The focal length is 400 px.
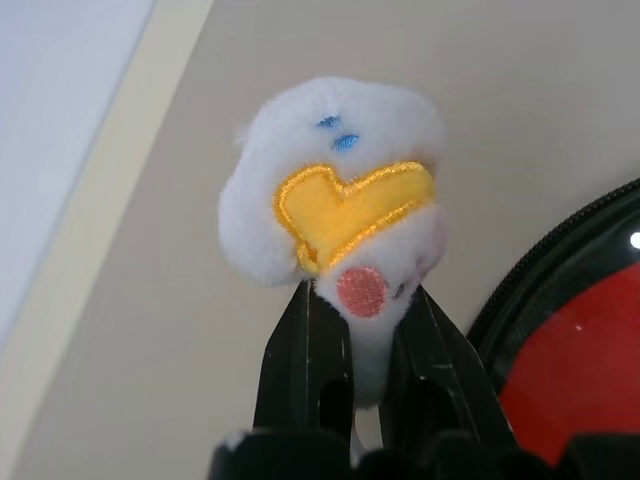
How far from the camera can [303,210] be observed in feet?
0.244

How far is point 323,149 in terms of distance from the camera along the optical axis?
0.242ft

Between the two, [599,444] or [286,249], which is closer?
[599,444]

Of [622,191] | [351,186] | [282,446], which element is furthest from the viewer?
[622,191]

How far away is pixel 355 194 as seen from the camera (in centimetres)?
7.2

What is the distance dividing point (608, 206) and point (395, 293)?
0.084 m

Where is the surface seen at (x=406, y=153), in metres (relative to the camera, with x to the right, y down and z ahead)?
(0.016, -0.017, 0.074)

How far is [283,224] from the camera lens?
0.075 meters

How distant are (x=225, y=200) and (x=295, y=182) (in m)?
0.014

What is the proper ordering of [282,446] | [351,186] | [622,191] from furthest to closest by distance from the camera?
[622,191] → [351,186] → [282,446]

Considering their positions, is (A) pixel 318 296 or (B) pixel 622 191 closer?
(A) pixel 318 296

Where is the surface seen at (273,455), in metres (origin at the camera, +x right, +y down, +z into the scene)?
(-0.006, 0.027, 0.051)

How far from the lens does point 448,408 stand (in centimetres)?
6.1

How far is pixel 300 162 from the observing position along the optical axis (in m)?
0.074

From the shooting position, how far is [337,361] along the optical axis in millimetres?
62

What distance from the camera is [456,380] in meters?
0.062

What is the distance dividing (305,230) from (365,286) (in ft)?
0.051

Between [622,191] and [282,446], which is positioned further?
[622,191]

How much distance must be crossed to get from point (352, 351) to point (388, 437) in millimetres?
16

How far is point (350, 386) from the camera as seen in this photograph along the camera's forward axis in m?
0.061

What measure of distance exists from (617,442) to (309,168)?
0.207 ft

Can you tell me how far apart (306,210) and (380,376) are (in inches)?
1.29

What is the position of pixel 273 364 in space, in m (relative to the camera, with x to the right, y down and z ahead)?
(-0.007, 0.019, 0.063)
